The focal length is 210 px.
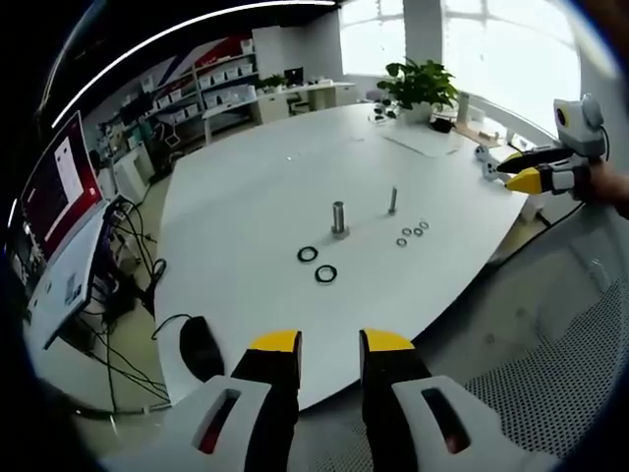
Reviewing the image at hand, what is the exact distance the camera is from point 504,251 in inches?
11.97

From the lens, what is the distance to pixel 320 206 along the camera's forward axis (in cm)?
43.7

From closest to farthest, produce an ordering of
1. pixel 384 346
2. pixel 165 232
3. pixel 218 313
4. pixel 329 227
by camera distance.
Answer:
pixel 384 346
pixel 218 313
pixel 329 227
pixel 165 232

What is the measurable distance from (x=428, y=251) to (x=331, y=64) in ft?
17.436

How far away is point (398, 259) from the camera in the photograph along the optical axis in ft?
1.078

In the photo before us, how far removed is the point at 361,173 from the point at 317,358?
0.446 metres

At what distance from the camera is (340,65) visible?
3.447 metres

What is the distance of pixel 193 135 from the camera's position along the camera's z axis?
423.5cm

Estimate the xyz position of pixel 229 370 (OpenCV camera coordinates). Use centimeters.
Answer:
(-13.2, 17.9, 22.3)

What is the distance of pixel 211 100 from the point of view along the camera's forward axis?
407.7cm

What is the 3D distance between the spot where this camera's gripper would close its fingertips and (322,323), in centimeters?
15.8

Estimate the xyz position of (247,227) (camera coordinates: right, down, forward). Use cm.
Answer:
(-16.5, -2.6, 41.4)

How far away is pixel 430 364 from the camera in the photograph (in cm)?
21.2

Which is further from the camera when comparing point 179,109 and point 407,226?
point 179,109

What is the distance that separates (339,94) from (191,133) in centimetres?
405.4

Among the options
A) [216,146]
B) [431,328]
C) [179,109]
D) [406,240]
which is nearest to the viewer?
[431,328]

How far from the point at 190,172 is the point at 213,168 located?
0.462ft

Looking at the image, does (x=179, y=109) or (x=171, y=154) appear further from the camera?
(x=179, y=109)

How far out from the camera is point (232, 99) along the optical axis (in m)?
2.777

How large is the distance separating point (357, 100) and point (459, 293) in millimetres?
3971

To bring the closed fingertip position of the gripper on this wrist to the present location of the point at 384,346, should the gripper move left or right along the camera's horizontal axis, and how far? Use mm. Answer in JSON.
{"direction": "right", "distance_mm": 29}

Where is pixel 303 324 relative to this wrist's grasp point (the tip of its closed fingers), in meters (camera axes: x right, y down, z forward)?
(-0.029, 0.065, 0.146)

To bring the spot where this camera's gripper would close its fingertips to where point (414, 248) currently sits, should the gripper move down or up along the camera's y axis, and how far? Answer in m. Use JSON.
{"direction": "up", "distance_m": 0.036}

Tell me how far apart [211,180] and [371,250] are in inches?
22.15

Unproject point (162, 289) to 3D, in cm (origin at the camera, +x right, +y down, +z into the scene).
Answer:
(-33.0, 10.0, 31.6)

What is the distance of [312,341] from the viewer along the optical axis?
0.251 metres

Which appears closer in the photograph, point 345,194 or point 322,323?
point 322,323
